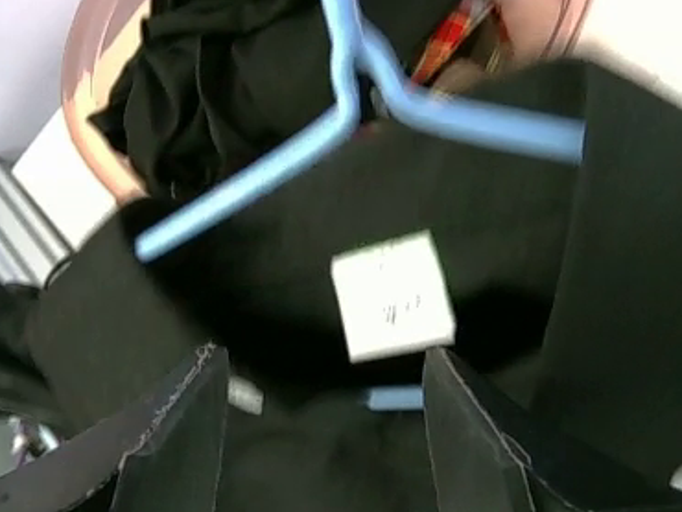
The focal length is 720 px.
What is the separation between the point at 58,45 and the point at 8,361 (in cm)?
63.3

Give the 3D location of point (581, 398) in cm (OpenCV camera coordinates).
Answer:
(5.5, 3.3, 16.5)

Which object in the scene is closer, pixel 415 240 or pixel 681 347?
pixel 681 347

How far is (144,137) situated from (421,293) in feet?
1.218

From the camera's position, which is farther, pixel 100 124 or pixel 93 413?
pixel 100 124

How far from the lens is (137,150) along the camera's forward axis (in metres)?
0.524

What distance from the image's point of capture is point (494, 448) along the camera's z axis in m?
0.090

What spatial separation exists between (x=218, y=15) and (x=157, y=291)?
350 mm

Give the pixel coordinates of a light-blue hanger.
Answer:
[341, 91]

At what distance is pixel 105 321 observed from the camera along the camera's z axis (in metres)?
0.193

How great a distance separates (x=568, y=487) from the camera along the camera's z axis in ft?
0.247

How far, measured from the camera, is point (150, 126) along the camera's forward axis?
512 millimetres

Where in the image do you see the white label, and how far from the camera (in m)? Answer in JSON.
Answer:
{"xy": [391, 297], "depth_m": 0.200}

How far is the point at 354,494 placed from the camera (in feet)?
0.770

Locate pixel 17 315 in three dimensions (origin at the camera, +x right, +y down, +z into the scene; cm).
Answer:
(-11.3, 2.1, 24.9)

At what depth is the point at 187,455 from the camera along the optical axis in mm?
108

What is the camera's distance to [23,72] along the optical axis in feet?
2.549

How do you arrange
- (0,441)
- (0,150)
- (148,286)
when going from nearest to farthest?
(148,286) → (0,441) → (0,150)
